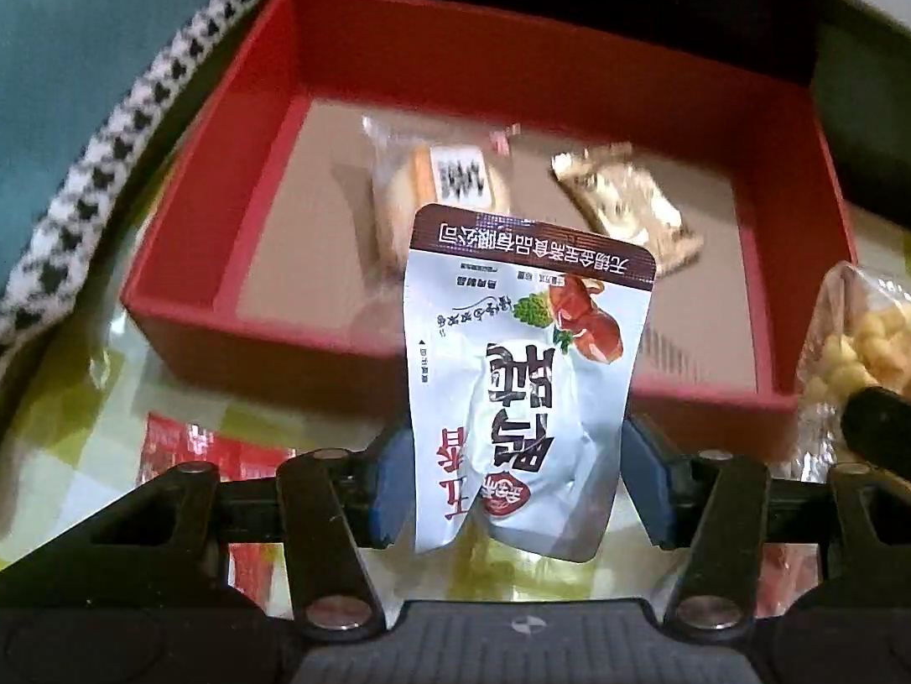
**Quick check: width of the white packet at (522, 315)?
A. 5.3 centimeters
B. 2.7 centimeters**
A

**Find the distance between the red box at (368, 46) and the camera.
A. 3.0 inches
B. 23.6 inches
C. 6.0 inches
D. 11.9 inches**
D

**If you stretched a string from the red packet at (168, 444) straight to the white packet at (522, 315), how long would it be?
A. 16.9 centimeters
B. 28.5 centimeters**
A

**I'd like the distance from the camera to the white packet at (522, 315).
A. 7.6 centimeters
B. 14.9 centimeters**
B

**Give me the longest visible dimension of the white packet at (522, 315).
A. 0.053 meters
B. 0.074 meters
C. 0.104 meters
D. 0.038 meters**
B

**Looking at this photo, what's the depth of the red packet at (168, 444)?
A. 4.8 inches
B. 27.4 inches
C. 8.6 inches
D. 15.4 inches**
C

